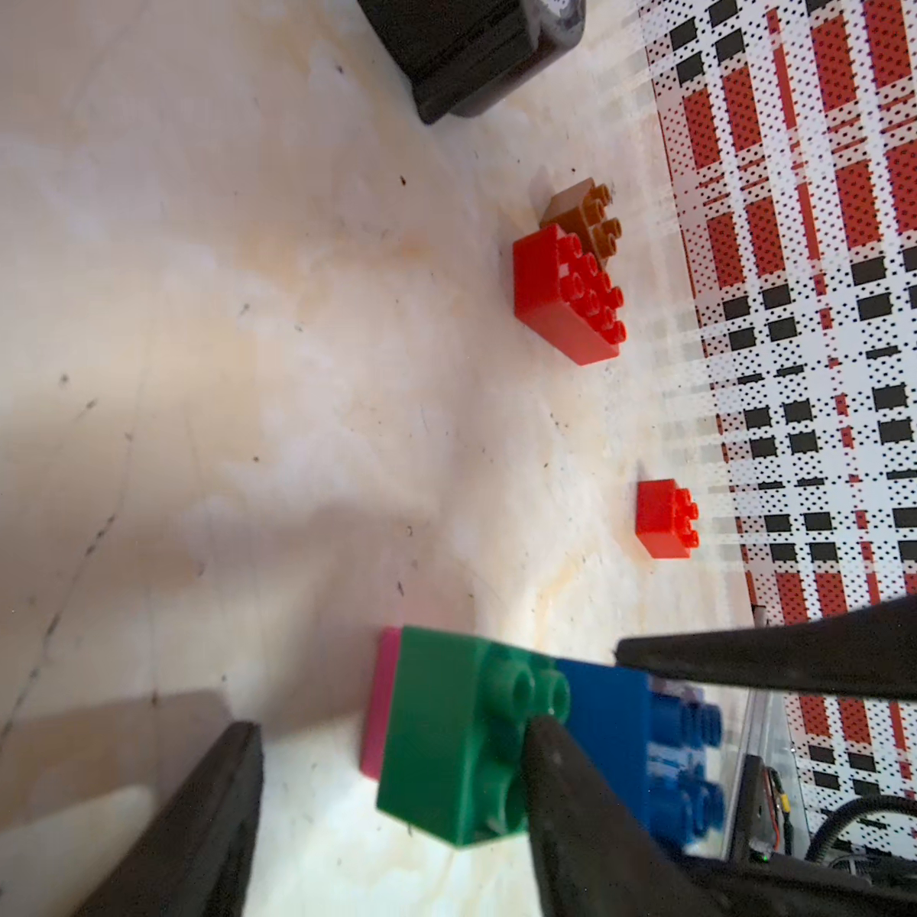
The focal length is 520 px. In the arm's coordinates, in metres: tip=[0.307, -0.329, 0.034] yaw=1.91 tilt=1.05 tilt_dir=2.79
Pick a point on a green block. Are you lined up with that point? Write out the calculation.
Green block: at (474, 685)
Spot straight below the gripper: (387, 745)
Error right in the picture ≈ 0.006 m
Error up in the picture ≈ 0.010 m
Picture right, in the arm's axes = (cos(yaw), sin(yaw)) = (cos(1.91), sin(1.91)) = (-0.333, 0.943)
Picture up, in the arm's axes = (-sin(yaw), cos(yaw)) = (-0.943, -0.333)
Move = error right × picture right + error up × picture up = 0.006 × (-0.333, 0.943) + 0.010 × (-0.943, -0.333) = (-0.011, 0.002) m
Goal = tip + move = (0.307, -0.329) + (-0.011, 0.002) = (0.296, -0.327) m
Length of the move = √((-0.011)² + 0.002²) = 0.011 m
Lined up (within 0.02 m)? 0.011 < 0.02, so yes
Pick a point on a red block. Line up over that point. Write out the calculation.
Red block: at (565, 294)
Spot straight below the gripper: (387, 745)
Error right in the picture ≈ 0.099 m
Error up in the picture ≈ 0.130 m
Picture right, in the arm's axes = (cos(yaw), sin(yaw)) = (cos(1.91), sin(1.91)) = (-0.333, 0.943)
Picture up, in the arm's axes = (-sin(yaw), cos(yaw)) = (-0.943, -0.333)
Move = error right × picture right + error up × picture up = 0.099 × (-0.333, 0.943) + 0.130 × (-0.943, -0.333) = (-0.156, 0.050) m
Goal = tip + move = (0.307, -0.329) + (-0.156, 0.050) = (0.151, -0.279) m
Length of the move = √((-0.156)² + 0.050²) = 0.164 m
Lined up before the move (within 0.02 m)? 0.164 ≥ 0.02, so no
